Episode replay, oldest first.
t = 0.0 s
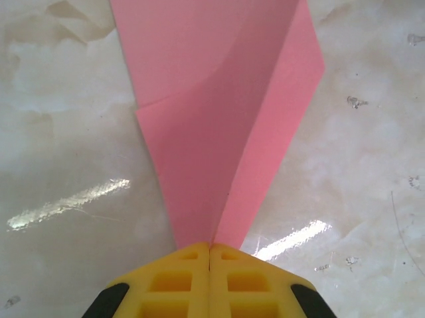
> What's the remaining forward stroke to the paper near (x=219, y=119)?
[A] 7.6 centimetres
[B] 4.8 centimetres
B
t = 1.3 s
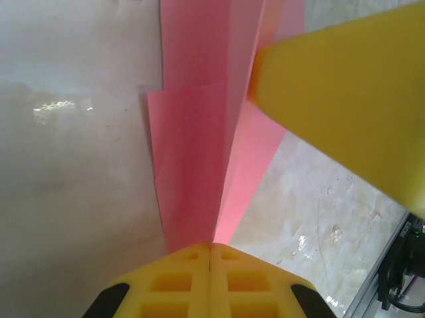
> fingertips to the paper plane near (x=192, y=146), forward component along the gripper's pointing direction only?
1.8 centimetres
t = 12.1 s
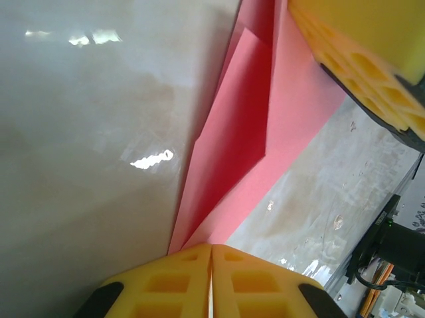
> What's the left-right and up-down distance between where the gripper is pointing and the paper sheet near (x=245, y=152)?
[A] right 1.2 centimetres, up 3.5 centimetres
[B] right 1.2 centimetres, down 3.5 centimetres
A
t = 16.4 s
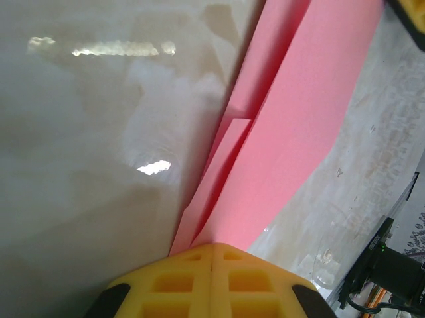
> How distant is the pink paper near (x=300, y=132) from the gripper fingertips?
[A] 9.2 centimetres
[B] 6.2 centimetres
B
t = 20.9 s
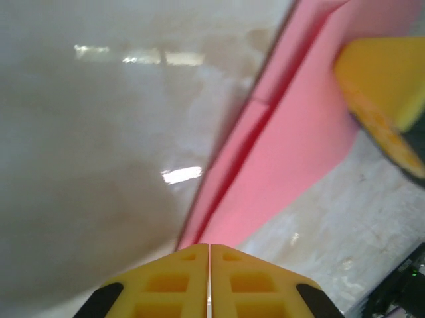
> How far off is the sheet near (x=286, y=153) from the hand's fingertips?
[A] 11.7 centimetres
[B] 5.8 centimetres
B
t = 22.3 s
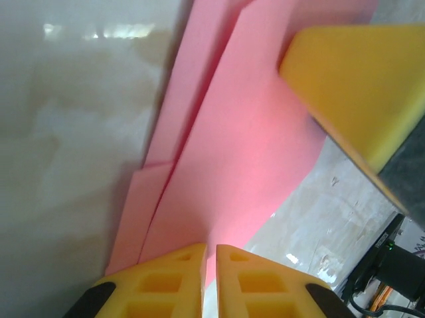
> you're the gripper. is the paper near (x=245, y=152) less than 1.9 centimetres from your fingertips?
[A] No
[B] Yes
A
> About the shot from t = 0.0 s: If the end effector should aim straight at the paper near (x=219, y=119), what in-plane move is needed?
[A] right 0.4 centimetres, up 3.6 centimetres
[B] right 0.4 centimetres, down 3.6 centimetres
A
